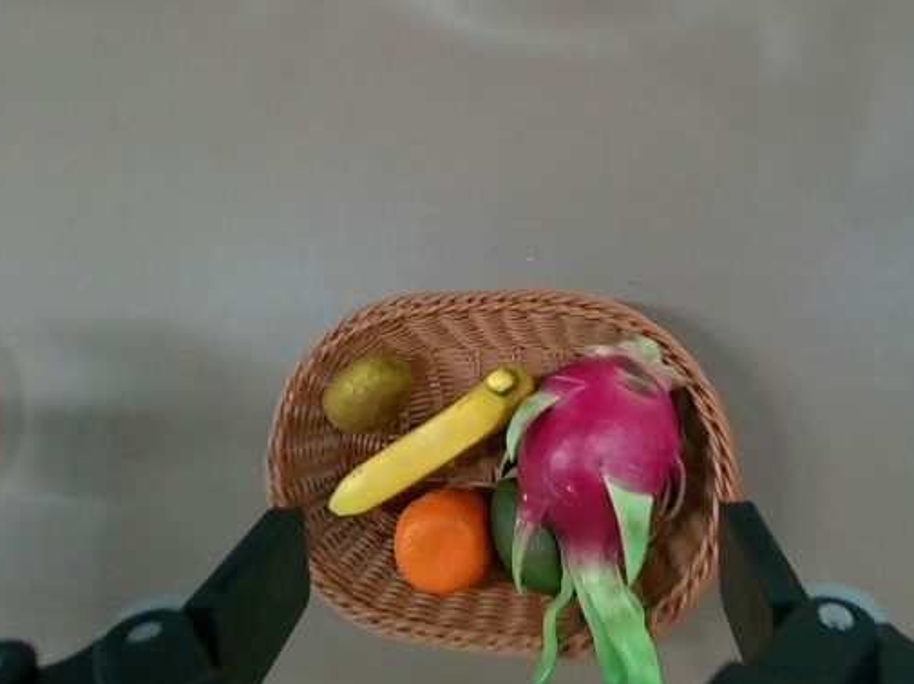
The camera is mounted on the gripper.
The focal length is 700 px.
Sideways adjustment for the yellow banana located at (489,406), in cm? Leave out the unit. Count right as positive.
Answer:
-3.6
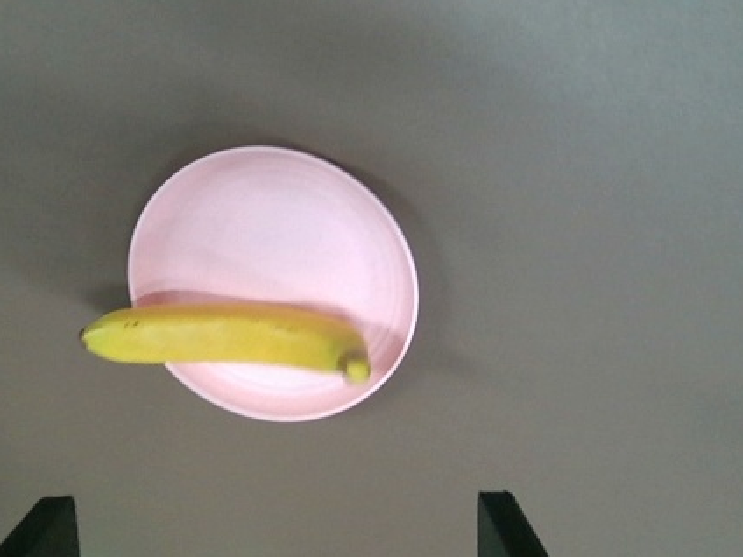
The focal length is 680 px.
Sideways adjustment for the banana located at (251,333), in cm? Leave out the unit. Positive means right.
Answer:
-3.3
